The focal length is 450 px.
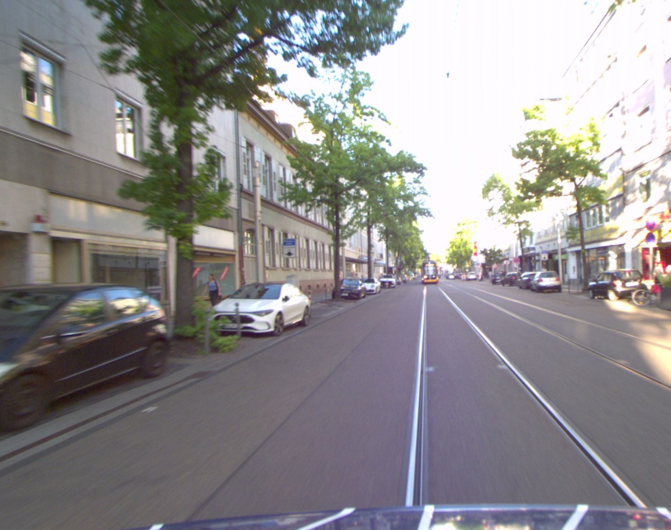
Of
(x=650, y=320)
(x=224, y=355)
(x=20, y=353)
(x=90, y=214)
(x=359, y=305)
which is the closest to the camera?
(x=20, y=353)

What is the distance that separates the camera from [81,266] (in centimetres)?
1433

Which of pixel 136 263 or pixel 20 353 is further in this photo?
pixel 136 263

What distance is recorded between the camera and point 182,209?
10938 mm

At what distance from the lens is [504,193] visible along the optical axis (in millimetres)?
42863

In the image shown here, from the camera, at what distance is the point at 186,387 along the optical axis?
26.8 feet

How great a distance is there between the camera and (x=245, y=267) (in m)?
25.5

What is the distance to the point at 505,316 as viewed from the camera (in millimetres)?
15189

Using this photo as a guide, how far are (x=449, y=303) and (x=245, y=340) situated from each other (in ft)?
41.6

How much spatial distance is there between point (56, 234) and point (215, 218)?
503cm

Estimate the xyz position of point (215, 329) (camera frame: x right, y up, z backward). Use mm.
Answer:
(-2462, -1440, -10820)

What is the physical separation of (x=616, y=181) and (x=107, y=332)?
31707 millimetres

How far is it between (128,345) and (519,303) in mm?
17340

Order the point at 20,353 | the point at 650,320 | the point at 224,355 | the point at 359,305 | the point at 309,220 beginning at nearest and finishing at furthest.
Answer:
the point at 20,353 < the point at 224,355 < the point at 650,320 < the point at 359,305 < the point at 309,220

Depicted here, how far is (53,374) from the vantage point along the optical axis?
20.8ft

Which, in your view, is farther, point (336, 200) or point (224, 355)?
point (336, 200)

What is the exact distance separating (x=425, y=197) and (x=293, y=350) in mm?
33207

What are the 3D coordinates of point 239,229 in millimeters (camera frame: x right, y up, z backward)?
(-4434, 1778, -24596)

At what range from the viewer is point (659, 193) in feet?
74.4

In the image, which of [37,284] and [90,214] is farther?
[90,214]

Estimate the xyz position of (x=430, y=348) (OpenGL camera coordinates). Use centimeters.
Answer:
(222, -188, -994)

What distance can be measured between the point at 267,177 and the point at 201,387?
23.5 m

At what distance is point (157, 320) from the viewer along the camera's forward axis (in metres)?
8.72
